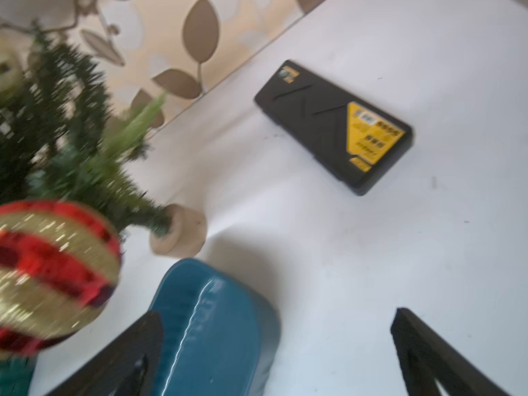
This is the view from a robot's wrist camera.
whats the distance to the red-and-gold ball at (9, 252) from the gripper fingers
Approximately 0.124 metres.

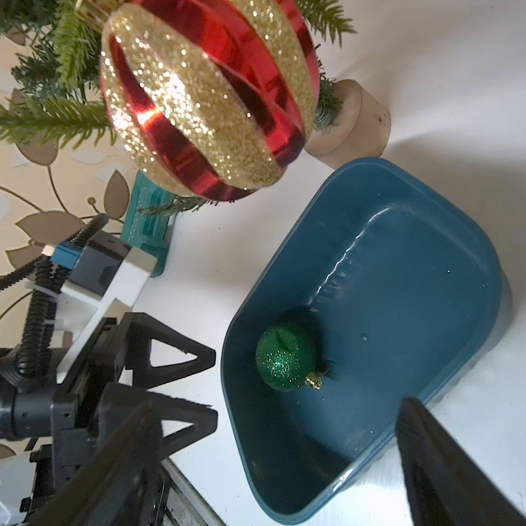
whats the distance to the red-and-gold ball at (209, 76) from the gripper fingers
Approximately 0.092 metres.

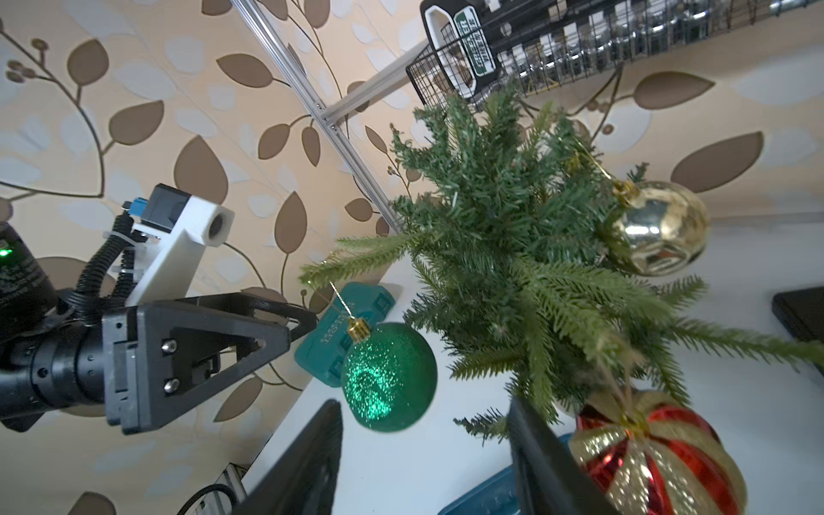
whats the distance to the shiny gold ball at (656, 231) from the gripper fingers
Approximately 0.169 metres.

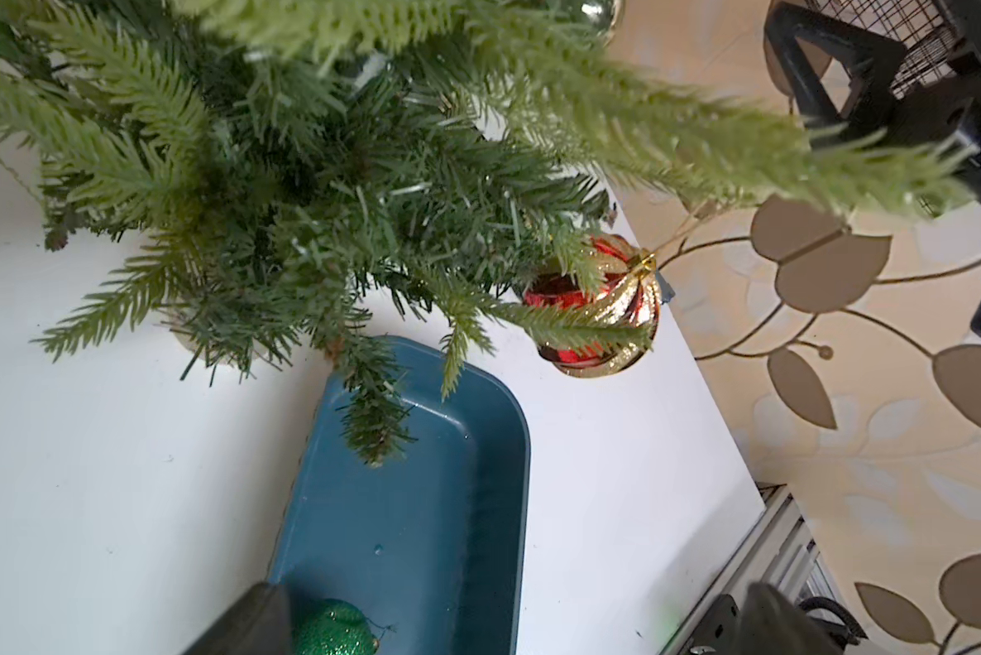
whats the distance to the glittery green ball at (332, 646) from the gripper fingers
Approximately 0.275 metres.

